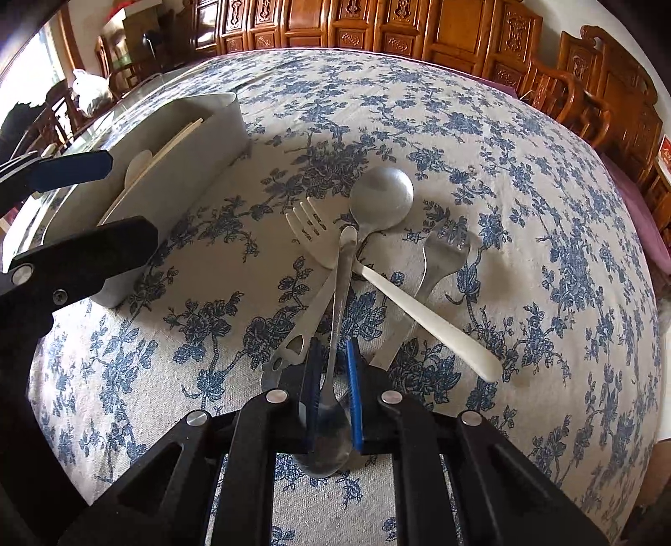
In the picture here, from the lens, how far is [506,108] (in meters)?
0.294

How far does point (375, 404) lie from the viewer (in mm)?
76

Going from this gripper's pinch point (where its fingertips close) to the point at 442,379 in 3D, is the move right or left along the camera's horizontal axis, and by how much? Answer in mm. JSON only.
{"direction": "right", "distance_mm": 56}

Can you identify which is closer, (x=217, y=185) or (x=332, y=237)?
(x=332, y=237)

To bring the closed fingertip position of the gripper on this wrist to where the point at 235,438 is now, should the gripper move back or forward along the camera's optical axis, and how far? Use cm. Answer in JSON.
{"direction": "back", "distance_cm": 7.3}

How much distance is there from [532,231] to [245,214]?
230 mm

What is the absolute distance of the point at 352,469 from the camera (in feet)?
0.334

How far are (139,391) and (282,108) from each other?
0.316m

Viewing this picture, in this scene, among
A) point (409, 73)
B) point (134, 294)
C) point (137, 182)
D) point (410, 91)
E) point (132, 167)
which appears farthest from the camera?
point (409, 73)

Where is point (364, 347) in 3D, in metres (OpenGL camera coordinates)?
(0.016, -0.033, -0.131)

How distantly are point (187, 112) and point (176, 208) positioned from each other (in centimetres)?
14.4

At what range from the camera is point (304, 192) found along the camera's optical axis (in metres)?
0.182

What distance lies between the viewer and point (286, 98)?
268 millimetres

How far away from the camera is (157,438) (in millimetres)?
103

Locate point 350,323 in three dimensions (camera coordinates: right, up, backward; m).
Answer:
(0.009, -0.021, -0.137)

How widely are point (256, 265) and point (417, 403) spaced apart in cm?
12.0

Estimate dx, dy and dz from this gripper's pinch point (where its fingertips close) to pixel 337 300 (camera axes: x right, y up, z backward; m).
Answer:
(0.001, 0.028, -0.010)

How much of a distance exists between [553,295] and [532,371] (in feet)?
0.208

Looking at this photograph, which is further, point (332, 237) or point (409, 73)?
point (409, 73)

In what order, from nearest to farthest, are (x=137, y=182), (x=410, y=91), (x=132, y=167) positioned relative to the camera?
(x=137, y=182)
(x=132, y=167)
(x=410, y=91)

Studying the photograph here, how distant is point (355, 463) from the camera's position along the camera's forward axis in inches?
4.07

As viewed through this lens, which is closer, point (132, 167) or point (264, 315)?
point (264, 315)

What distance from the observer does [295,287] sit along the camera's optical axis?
147 millimetres

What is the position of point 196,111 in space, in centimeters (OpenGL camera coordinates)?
(-14.8, 18.5, -20.3)

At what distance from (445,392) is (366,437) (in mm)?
73

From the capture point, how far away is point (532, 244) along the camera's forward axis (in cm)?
16.0

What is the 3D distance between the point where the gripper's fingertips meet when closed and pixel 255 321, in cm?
4.8
